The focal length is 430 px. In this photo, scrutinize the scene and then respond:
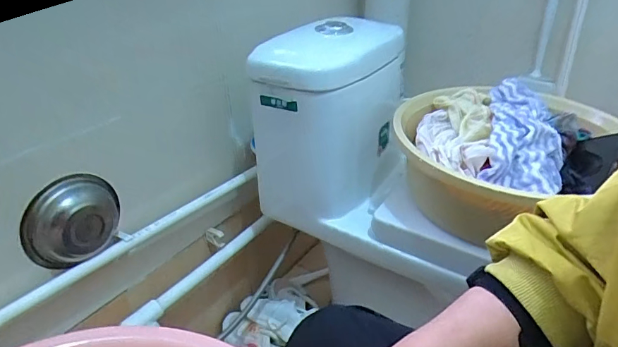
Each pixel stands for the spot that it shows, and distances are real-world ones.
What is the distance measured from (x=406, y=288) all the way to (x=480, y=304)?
1.972 feet

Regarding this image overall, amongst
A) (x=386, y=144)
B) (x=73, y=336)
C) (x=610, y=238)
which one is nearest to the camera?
(x=610, y=238)

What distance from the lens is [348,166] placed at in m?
0.85

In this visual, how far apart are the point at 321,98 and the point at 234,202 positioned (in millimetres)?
364

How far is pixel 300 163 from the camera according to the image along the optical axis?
0.82 metres

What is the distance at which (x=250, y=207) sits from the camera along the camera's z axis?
95.3 cm

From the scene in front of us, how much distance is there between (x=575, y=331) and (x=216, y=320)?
0.89 m

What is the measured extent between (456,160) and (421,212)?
0.11 m

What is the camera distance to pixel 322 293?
1.10m

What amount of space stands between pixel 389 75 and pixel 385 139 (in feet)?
0.40

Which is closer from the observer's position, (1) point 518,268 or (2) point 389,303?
(1) point 518,268

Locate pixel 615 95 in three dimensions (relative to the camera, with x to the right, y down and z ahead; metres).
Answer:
(0.724, -0.184, 1.017)

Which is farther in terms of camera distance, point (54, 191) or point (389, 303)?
point (389, 303)

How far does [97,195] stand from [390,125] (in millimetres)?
520

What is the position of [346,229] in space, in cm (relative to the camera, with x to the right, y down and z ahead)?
(6.5, 9.6, 73.8)

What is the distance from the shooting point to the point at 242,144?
2.873 ft

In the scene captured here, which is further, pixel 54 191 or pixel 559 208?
pixel 54 191

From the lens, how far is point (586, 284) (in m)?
0.30

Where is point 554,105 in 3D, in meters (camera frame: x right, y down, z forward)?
(0.437, -0.121, 0.765)

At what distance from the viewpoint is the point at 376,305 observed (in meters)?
0.94

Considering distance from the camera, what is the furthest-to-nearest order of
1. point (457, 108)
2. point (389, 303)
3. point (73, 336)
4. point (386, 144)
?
point (389, 303), point (386, 144), point (457, 108), point (73, 336)

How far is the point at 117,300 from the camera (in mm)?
744

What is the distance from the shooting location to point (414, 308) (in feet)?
2.99
